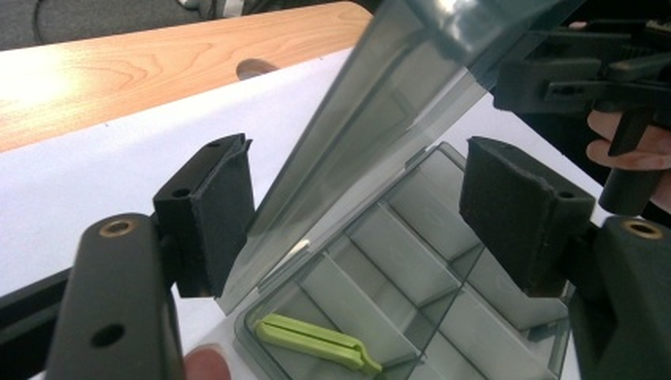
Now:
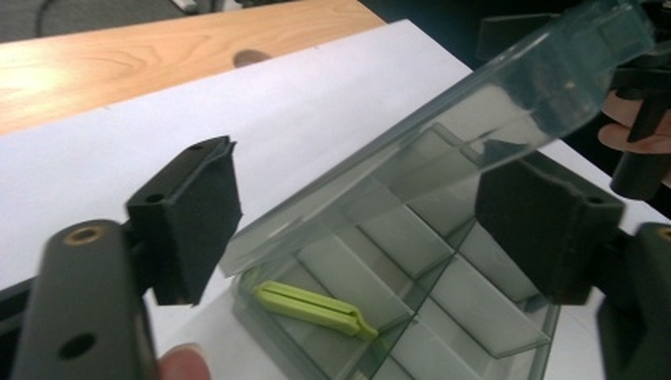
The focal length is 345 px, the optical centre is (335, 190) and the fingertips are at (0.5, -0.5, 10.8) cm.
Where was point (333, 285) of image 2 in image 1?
[336, 316]
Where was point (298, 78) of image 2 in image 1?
[302, 91]
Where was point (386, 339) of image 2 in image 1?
[391, 375]
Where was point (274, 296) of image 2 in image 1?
[276, 330]
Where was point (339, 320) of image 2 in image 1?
[342, 355]
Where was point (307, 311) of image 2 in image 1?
[309, 345]
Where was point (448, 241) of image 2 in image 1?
[453, 265]
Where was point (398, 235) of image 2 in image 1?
[401, 261]
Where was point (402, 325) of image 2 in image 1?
[409, 364]
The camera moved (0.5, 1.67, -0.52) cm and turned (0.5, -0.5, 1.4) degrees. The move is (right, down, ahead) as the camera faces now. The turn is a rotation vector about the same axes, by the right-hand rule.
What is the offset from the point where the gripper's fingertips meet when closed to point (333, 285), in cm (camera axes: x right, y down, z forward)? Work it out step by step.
Same point in image 1: (336, 316)
Lens distortion: small
Corrected for the turn = (336, 316) rotated by (-0.5, 0.5, -1.4) degrees = (342, 319)
Shift in y = 319 - 285 = 34 px
Pixels from centre = 319 - 190 = 129 px
Depth = (focal length * move down - pixels from centre * move ahead) / shift = (345 * 1.67 - 129 * (-0.52)) / 34 = (576.15 - (-67.08)) / 34 = 643.23 / 34 = 18.9 cm
Right of the camera = (x - centre x) * depth / focal length = (333 - 335) * 18.9 / 345 = -0.1 cm
Down from the camera = (y - centre y) * depth / focal length = (285 - 190) * 18.9 / 345 = 5.2 cm
Offset = (right, down, depth) - fingertips = (-0.1, 5.2, 18.9) - (0.5, -0.5, 10.8) = (-0.6, 5.7, 8.1) cm
If I closed now, would that point be between the fingertips? no
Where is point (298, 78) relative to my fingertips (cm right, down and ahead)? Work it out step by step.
Same point in image 1: (302, 91)
Lens distortion: small
Corrected for the turn = (302, 91) rotated by (-0.5, 0.5, -1.4) degrees = (303, 95)
Shift in y = 95 - 78 = 17 px
Pixels from centre = 95 - 190 = -95 px
Depth = (focal length * move down - pixels from centre * move ahead) / shift = (345 * 1.67 - (-95) * (-0.52)) / 17 = (576.15 - 49.4) / 17 = 526.75 / 17 = 31.0 cm
Right of the camera = (x - centre x) * depth / focal length = (298 - 335) * 31.0 / 345 = -3.3 cm
Down from the camera = (y - centre y) * depth / focal length = (78 - 190) * 31.0 / 345 = -10.1 cm
Offset = (right, down, depth) - fingertips = (-3.3, -10.1, 31.0) - (0.5, -0.5, 10.8) = (-3.8, -9.6, 20.2) cm
If I closed now, would that point be between the fingertips? no
